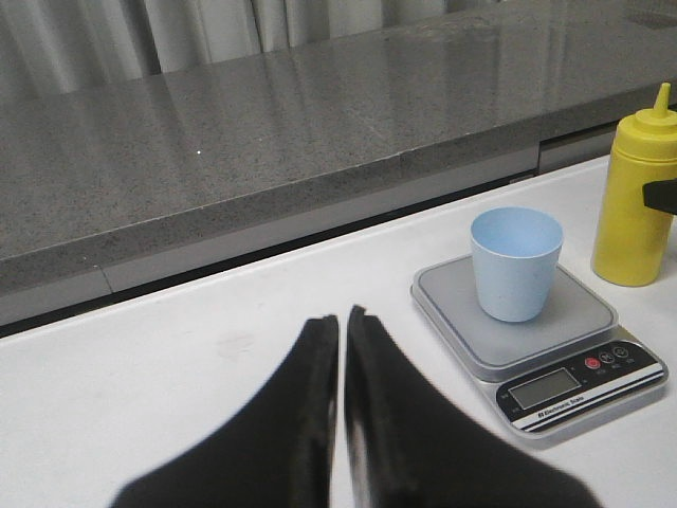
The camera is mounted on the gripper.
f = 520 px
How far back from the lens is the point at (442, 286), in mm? 517 mm
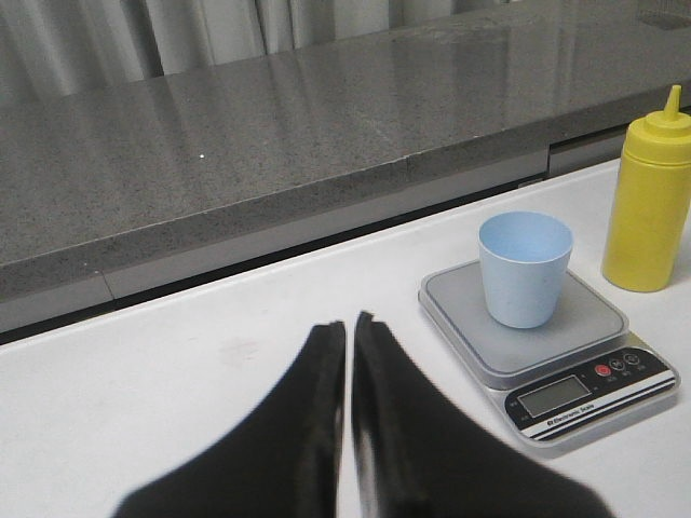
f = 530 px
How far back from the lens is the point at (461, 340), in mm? 465 mm
